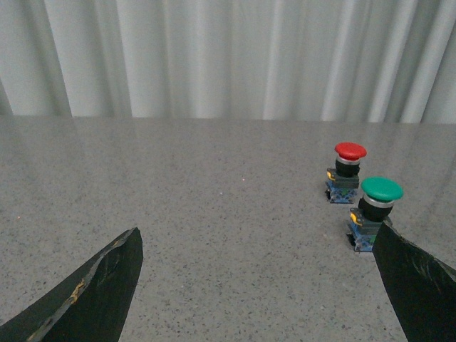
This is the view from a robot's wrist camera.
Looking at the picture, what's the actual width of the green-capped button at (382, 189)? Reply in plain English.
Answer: The green-capped button at (382, 189) has a width of 3.5 cm.
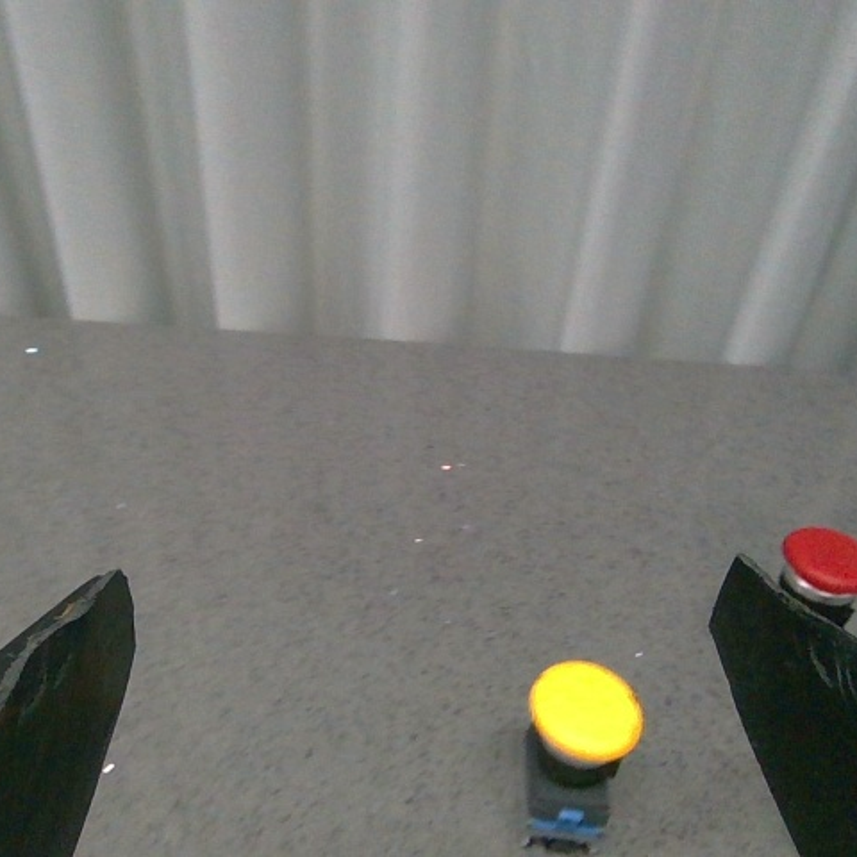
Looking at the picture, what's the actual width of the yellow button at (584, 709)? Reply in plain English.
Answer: The yellow button at (584, 709) has a width of 3.8 cm.
